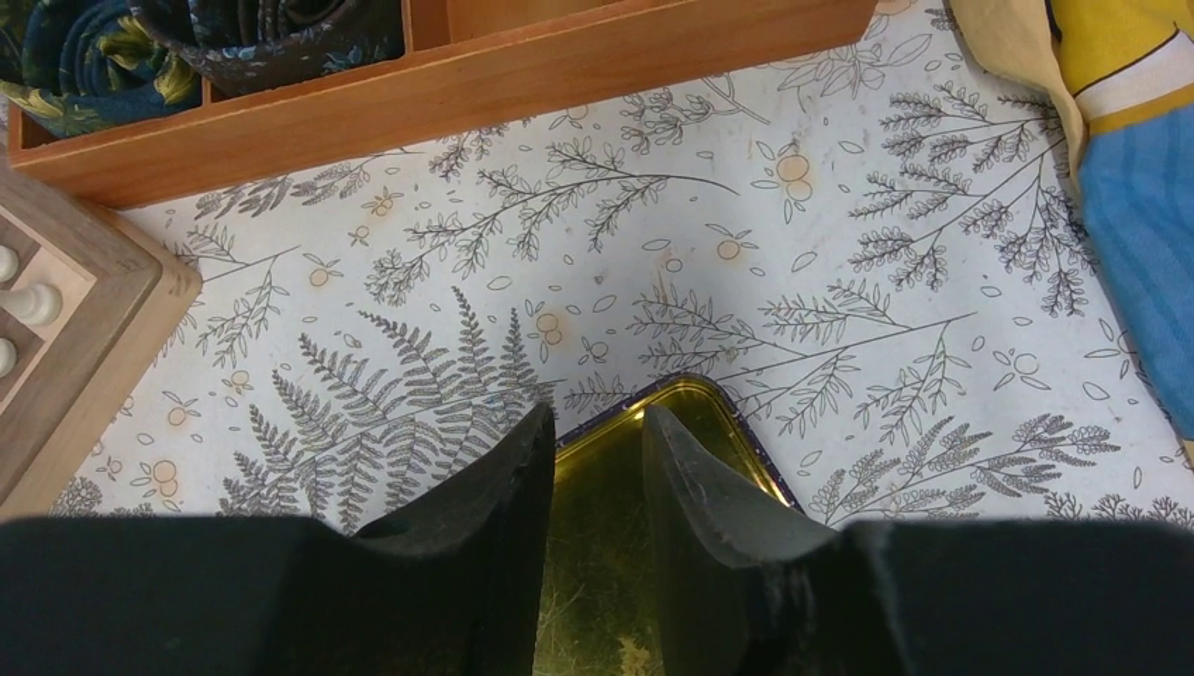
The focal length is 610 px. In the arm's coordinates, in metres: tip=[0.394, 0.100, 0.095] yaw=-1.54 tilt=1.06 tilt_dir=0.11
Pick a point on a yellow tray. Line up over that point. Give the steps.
Yellow tray: pixel (599, 634)
Spot straight below the gripper: (636, 432)
Error right in the picture ≈ -0.015 m
Error up in the picture ≈ -0.075 m
Picture right, in the arm's axes = (cos(yaw), sin(yaw)) = (cos(-1.54), sin(-1.54)) = (0.031, -1.000)
Picture up, in the arm's axes = (-sin(yaw), cos(yaw)) = (1.000, 0.031)
Move = error right × picture right + error up × picture up = -0.015 × (0.031, -1.000) + (-0.075) × (1.000, 0.031) = (-0.075, 0.013) m
Target = tip + move = (0.394, 0.100) + (-0.075, 0.013) = (0.319, 0.113) m
Length of the move = √((-0.075)² + 0.013²) = 0.076 m
Lined up before the move (within 0.02 m)? 0.076 ≥ 0.02, so no
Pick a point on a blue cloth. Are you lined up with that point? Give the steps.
Blue cloth: pixel (1138, 165)
Spot straight below the gripper: (636, 432)
Error right in the picture ≈ 0.177 m
Error up in the picture ≈ 0.089 m
Picture right, in the arm's axes = (cos(yaw), sin(yaw)) = (cos(-1.54), sin(-1.54)) = (0.031, -1.000)
Picture up, in the arm's axes = (-sin(yaw), cos(yaw)) = (1.000, 0.031)
Move = error right × picture right + error up × picture up = 0.177 × (0.031, -1.000) + 0.089 × (1.000, 0.031) = (0.094, -0.174) m
Target = tip + move = (0.394, 0.100) + (0.094, -0.174) = (0.488, -0.074) m
Length of the move = √(0.094² + (-0.174)²) = 0.198 m
Lined up (within 0.02 m)? 0.198 ≥ 0.02, so no
